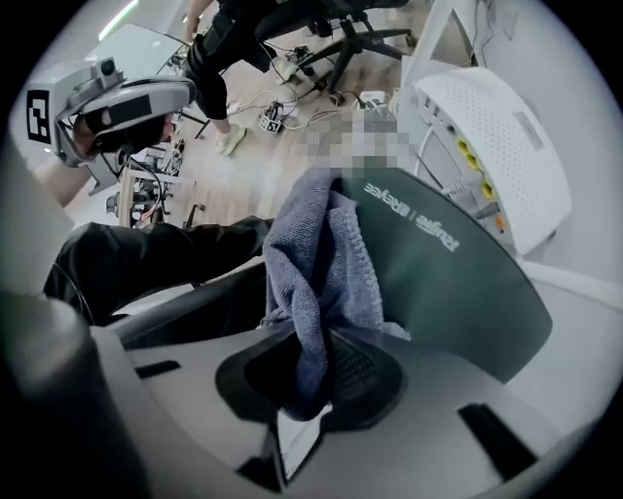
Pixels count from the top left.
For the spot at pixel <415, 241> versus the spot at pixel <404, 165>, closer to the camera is the spot at pixel <415, 241>.
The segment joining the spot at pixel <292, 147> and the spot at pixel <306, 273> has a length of 73.9 centimeters.
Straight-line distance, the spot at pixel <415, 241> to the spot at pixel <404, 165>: 8.6 centimeters.
